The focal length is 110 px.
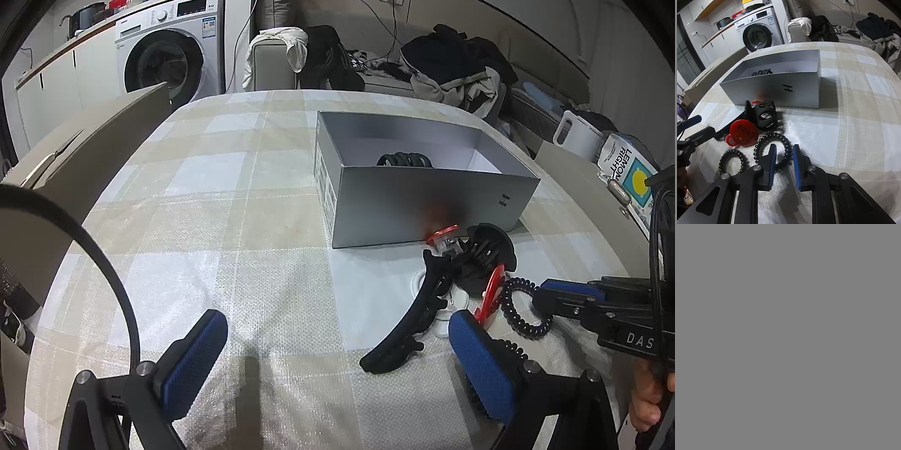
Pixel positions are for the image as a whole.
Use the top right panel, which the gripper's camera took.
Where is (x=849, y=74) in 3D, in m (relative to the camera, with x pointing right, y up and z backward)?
(0.142, 0.089, -0.209)

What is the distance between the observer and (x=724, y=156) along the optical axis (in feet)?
0.436

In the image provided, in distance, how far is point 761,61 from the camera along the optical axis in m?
0.224

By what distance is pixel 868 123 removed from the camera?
12.5cm

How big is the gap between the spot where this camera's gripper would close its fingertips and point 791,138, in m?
0.018

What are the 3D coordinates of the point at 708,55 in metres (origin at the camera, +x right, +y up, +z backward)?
(-1.704, 1.273, -1.563)

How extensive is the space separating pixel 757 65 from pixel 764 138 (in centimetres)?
18.2

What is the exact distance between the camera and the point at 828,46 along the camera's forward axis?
365mm

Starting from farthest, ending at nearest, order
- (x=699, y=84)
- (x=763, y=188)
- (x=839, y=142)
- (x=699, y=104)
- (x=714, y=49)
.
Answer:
1. (x=714, y=49)
2. (x=699, y=84)
3. (x=699, y=104)
4. (x=839, y=142)
5. (x=763, y=188)

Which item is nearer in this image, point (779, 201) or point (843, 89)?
point (779, 201)

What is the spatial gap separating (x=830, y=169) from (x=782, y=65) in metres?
0.216

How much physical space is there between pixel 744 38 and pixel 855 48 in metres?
1.420

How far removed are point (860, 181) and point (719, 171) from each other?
0.650 ft

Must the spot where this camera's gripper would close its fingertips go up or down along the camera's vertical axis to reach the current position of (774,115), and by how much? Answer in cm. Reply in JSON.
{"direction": "up", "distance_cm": 4.0}

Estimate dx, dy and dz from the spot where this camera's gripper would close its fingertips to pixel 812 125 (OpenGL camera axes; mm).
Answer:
(37, 27, -20)

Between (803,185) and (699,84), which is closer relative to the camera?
(803,185)

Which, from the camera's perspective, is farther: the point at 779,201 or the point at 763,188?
the point at 779,201

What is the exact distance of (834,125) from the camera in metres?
0.138

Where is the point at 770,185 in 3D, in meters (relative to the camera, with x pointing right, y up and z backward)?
(-0.012, -0.051, -0.060)

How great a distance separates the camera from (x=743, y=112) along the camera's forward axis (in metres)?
0.166

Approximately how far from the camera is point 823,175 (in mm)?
64

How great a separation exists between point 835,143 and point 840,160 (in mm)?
22

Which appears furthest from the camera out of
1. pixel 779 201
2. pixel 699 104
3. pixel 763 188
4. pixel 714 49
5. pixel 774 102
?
pixel 714 49

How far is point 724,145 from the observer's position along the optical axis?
15.4 centimetres

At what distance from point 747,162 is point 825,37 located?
1.148 metres

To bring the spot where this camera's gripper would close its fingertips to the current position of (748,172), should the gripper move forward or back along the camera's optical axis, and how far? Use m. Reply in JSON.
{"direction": "back", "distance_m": 0.061}

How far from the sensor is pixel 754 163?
124mm
